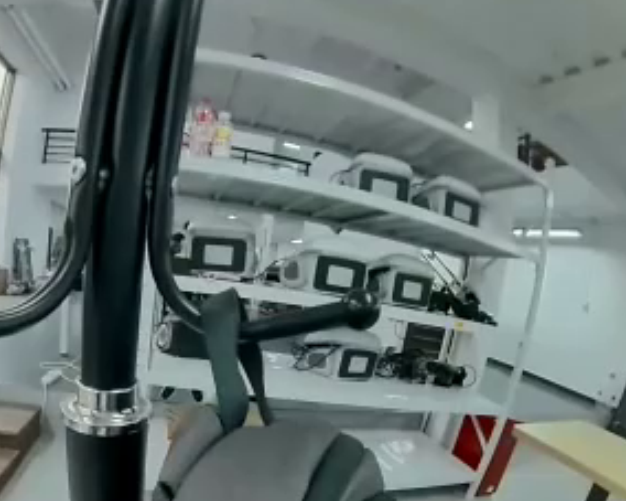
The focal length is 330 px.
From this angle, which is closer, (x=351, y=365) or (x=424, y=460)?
(x=351, y=365)

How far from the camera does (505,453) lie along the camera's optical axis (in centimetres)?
177.6

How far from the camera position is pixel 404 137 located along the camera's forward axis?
174.0 centimetres

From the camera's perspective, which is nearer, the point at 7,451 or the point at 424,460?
the point at 7,451

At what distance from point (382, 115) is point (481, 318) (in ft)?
3.72

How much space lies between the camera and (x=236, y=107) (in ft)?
5.25

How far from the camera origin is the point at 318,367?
1533mm

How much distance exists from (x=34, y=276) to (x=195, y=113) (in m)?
6.54

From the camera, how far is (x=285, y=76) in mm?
1275

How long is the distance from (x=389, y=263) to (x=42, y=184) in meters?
7.17

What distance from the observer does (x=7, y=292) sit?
14.136 ft

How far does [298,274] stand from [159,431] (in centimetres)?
105.7

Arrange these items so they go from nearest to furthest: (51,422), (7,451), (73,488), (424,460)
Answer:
(73,488) → (7,451) → (51,422) → (424,460)

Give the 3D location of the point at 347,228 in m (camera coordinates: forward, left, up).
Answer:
(2.024, -0.195, 0.127)

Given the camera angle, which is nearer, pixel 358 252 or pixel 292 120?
pixel 358 252

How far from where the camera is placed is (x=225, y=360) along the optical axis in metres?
0.12

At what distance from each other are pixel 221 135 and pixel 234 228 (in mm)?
371

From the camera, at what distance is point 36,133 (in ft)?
17.76

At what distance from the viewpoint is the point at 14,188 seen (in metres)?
4.79

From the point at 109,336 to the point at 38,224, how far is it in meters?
8.01

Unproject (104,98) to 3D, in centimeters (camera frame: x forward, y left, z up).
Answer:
(13.7, 8.9, 7.7)

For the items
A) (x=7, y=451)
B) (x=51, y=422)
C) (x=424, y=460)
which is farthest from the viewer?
(x=424, y=460)

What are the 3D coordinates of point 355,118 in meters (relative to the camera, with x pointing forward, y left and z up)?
(1.604, -0.208, 0.601)
